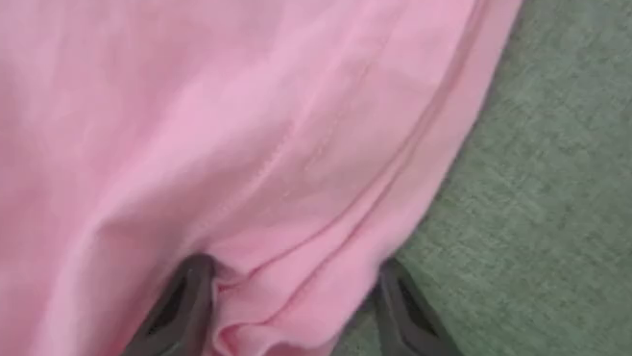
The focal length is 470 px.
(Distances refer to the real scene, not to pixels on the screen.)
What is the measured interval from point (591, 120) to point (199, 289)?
9.6 centimetres

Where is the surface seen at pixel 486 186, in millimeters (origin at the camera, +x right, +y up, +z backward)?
(38, -2, -108)

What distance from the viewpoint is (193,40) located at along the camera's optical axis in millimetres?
105

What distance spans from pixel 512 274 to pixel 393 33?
5.9cm

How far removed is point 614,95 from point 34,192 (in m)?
0.13

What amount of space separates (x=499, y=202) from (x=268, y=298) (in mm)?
56

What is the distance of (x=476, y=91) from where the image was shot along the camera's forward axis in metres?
0.11

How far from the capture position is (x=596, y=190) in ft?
0.36

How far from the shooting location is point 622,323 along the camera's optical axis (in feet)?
0.35

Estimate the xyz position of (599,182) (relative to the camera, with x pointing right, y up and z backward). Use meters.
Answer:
(0.065, -0.001, -0.111)

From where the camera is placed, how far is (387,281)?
95mm

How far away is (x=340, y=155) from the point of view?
0.10 m

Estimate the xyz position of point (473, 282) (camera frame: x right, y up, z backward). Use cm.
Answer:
(3.5, -2.3, -10.5)

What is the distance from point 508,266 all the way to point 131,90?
0.09m

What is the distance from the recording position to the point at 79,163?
9.9 cm

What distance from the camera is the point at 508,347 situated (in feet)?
0.34

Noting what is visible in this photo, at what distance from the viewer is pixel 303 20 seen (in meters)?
0.11

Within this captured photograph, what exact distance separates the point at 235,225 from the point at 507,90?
0.07 m
